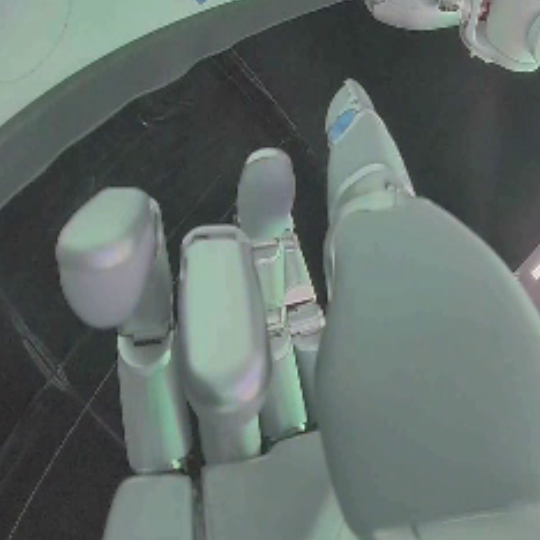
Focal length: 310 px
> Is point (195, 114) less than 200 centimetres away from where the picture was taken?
Yes.
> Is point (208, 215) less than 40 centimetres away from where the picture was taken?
No.
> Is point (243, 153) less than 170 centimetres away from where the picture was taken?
Yes.
